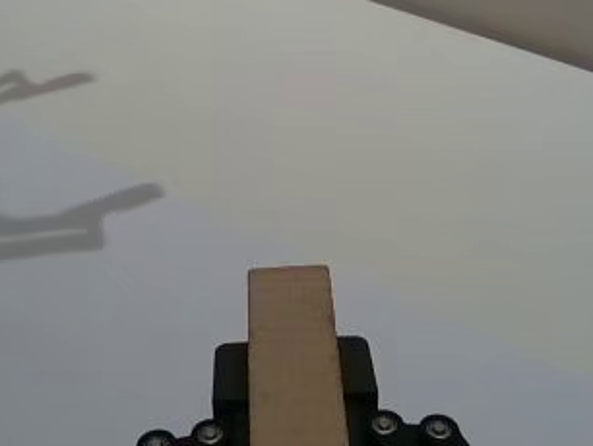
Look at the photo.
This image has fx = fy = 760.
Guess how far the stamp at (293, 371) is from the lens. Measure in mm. 150 millimeters
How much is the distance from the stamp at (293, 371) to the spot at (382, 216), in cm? 15.4 centimeters
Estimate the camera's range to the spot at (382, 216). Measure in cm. 29.6 centimeters
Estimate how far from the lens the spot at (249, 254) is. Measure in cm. 27.9 centimeters
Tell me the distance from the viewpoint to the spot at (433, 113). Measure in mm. 344 millimeters
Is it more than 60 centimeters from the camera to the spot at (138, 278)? no
